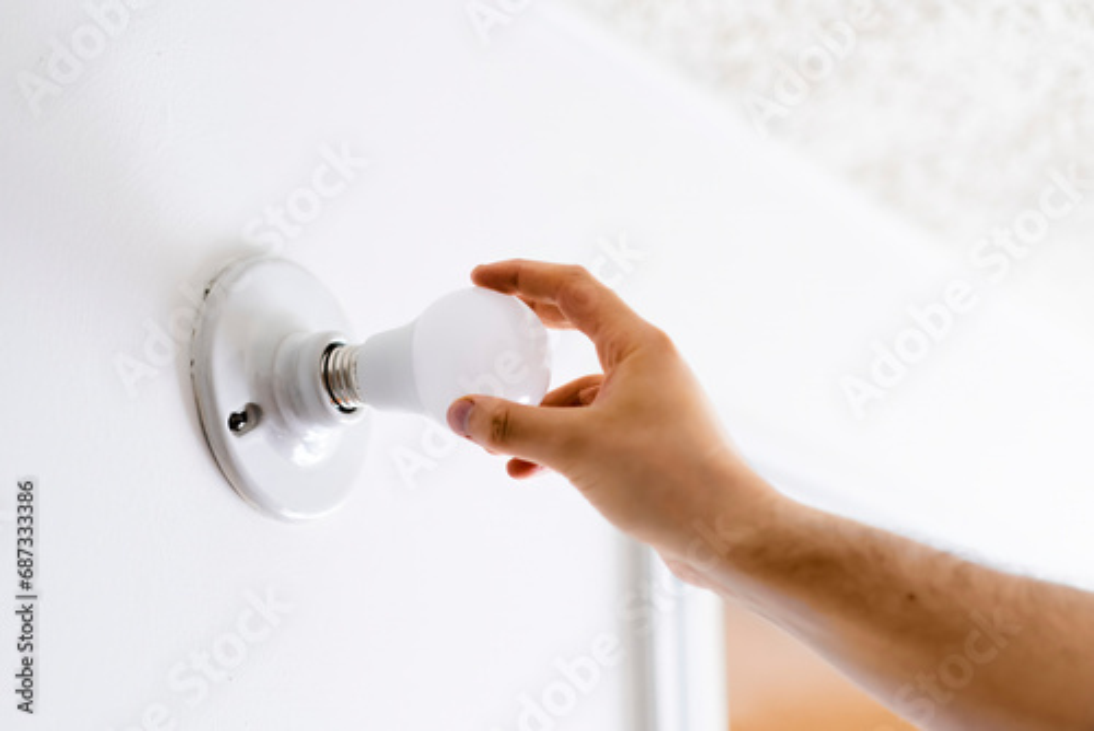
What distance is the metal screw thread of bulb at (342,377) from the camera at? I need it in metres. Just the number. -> 0.679
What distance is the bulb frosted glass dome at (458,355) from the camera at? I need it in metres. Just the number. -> 0.633
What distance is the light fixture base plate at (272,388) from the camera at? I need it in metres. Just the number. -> 0.686
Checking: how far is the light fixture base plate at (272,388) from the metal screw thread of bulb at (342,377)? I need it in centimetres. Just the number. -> 3.1
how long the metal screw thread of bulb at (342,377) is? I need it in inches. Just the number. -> 1.1
